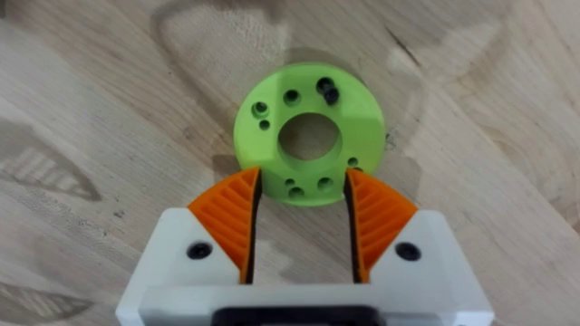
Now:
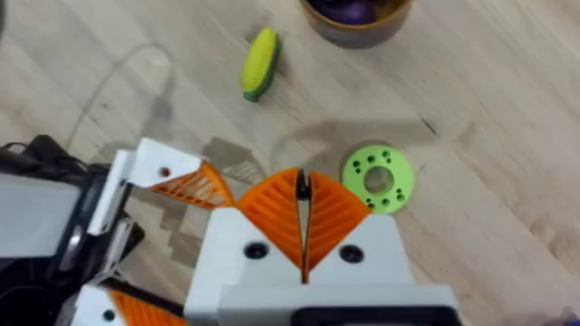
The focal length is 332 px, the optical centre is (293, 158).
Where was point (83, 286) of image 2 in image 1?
out of view
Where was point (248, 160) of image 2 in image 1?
[32, 147]
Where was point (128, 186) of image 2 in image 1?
out of view
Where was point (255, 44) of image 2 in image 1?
out of view
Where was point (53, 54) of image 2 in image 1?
out of view
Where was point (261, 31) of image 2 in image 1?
out of view
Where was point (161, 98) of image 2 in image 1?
out of view
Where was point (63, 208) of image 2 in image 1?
out of view
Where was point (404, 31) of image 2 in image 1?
out of view
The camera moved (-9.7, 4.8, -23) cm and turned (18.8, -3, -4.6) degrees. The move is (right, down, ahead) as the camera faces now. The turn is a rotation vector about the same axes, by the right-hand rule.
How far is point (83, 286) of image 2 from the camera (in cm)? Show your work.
Same point in image 1: out of view, so can't triangulate
Depth by eye ≈ 26.8 cm
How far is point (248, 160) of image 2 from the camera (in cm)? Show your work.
Same point in image 1: (32, 147)
Lens distortion: small
With the camera's turn undone = (32, 147) rotated by (-18.8, 3, 4.6) degrees = (48, 236)
Disparity in x = 48 - 248 = -200 px
Pixels from centre = 48 - 293 = -245 px
Depth = (focal length * move right - pixels from centre * move ahead) / disparity = (332 * (-9.7) - (-245) * (-23)) / (-200) = (-3220.4 - 5635) / (-200) = -8855.4 / (-200) = 44.3 cm
